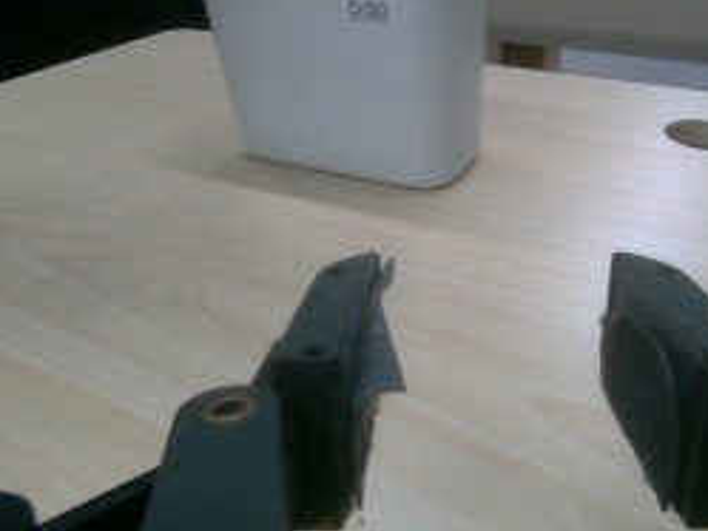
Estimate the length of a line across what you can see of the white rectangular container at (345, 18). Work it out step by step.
Real span ≈ 14.3 cm
Opposite edges: (223, 63), (481, 63)
Apparent span = 481 - 223 = 258 px
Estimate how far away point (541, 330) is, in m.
0.241
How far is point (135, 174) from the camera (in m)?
0.365
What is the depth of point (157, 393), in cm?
22.0
